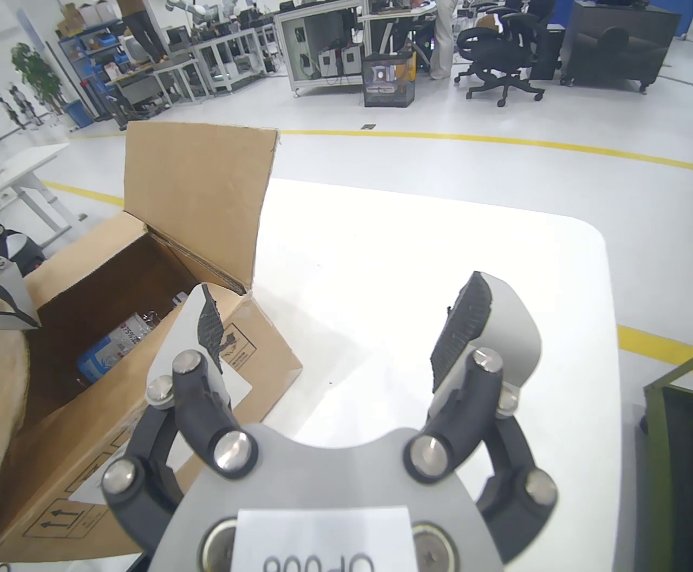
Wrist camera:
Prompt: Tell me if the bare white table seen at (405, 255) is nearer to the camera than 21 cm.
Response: no

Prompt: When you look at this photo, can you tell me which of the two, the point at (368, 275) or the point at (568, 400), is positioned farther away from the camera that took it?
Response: point at (368, 275)

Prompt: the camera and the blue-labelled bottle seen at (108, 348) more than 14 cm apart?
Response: yes

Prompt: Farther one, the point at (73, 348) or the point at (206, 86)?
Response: point at (206, 86)

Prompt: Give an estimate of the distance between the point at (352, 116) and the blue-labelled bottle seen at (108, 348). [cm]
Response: 274.4

